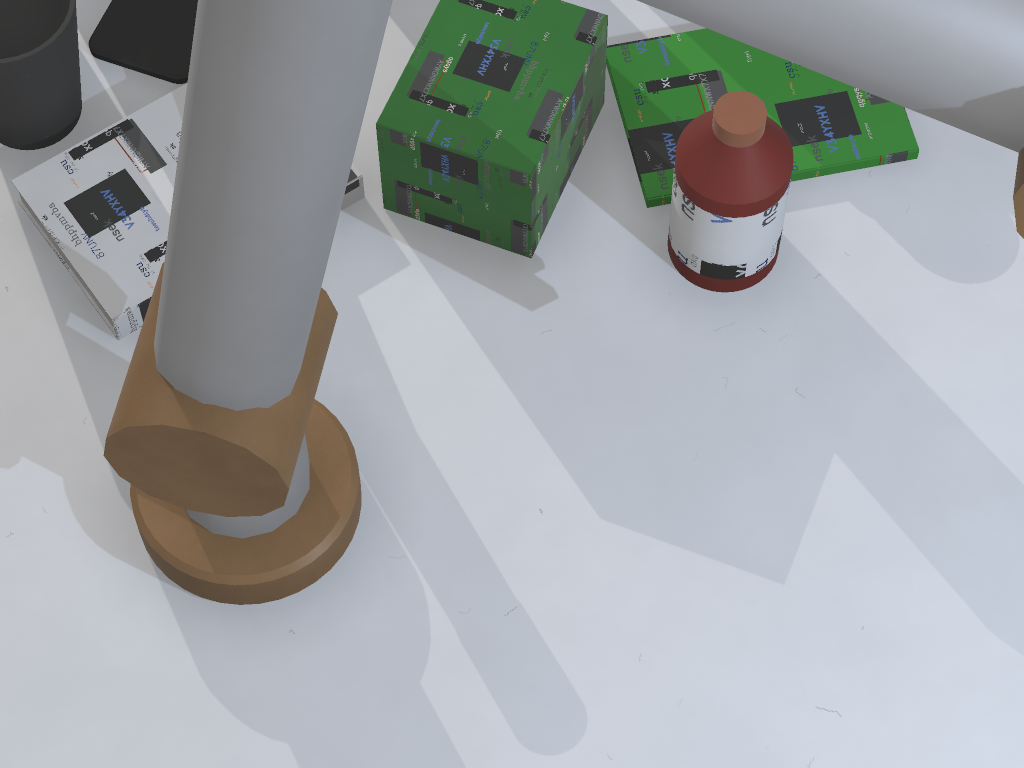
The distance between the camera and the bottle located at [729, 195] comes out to 1.41 meters.
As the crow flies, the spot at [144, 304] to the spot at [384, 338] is 0.14 meters.
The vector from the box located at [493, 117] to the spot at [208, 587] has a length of 0.32 meters.
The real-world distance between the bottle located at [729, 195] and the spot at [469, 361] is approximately 0.19 meters.
